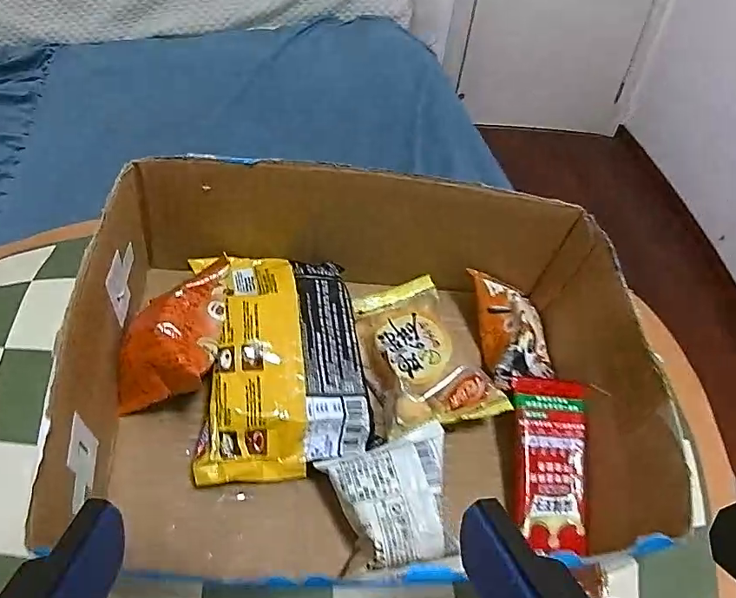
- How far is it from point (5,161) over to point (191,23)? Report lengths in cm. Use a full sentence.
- Measured in 3D, the distance from point (5,161) to point (191,23) is 67 centimeters.
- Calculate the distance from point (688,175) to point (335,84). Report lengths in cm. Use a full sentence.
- The real-world distance between point (688,175) and point (335,84) is approximately 133 centimeters.
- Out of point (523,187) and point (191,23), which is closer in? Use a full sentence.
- From the camera's viewpoint, the closer of point (523,187) and point (191,23) is point (191,23).
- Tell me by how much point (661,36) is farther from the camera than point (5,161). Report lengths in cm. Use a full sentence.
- Measured from the camera, point (661,36) sits behind point (5,161) by 48 centimeters.
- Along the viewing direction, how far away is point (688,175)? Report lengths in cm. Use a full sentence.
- Point (688,175) is at a depth of 169 centimeters.
